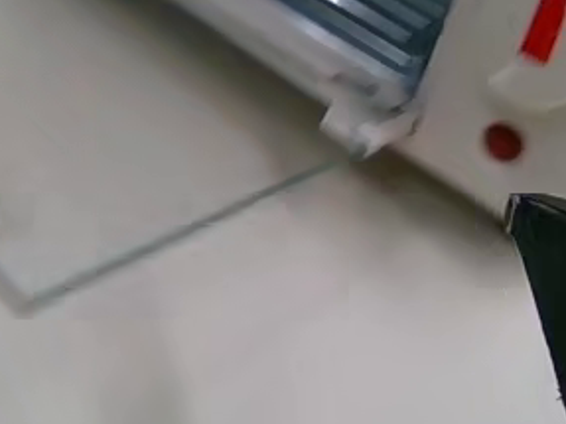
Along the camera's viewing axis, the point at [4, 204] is 0.231 meters out.
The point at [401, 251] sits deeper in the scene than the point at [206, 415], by 0.065 meters.
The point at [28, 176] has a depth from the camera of 0.243 meters.
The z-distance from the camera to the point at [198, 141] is 0.280 meters.
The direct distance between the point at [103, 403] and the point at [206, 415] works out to 0.025 meters.
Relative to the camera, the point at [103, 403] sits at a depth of 0.189 meters.
